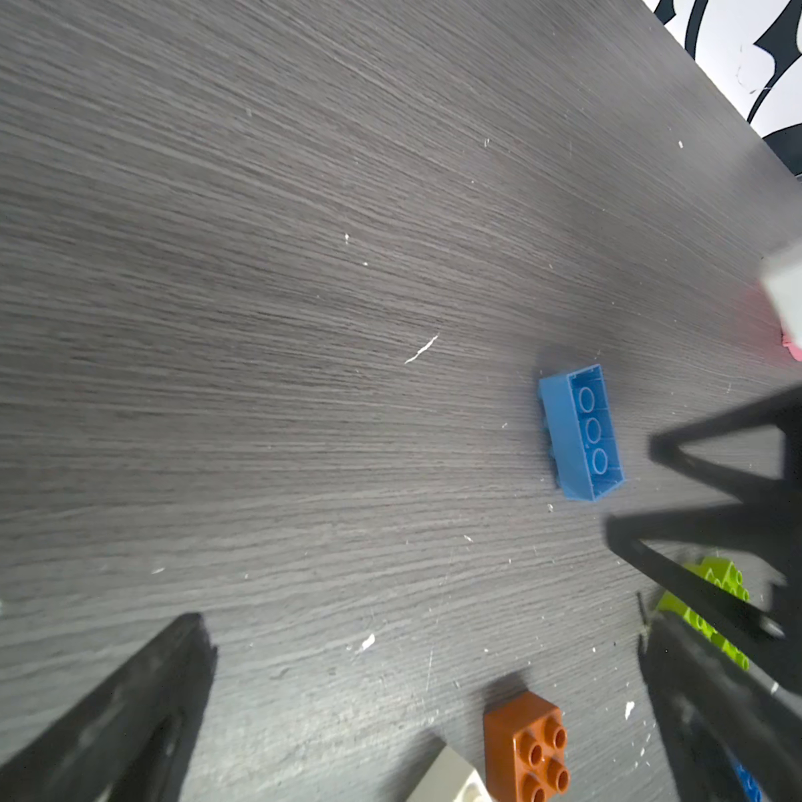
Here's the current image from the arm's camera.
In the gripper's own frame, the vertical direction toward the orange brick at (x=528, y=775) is down.
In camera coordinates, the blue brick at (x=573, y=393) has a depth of 23.3 cm.
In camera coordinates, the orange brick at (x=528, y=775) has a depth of 19.3 cm.
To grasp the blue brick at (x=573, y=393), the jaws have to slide right.
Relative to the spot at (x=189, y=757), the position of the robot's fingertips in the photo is higher.
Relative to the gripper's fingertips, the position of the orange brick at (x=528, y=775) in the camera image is lower.
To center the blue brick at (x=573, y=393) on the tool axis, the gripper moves 8.1 cm right and 2.1 cm down.
